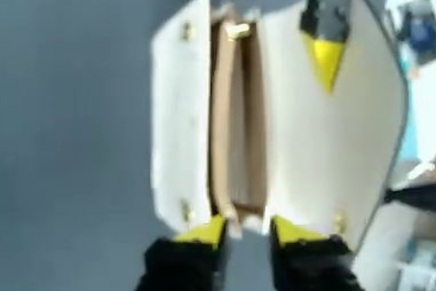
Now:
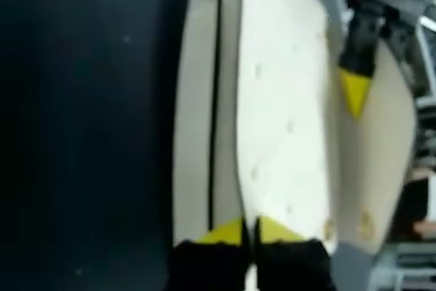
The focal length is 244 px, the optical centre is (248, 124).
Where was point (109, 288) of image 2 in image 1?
[58, 194]
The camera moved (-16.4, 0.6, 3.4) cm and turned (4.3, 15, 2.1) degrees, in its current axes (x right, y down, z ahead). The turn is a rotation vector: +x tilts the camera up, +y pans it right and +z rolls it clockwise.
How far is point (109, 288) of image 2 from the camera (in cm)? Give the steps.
In image 1: (58, 194)
Lens distortion: too large to triangulate
Depth by eye ≈ 9.3 cm
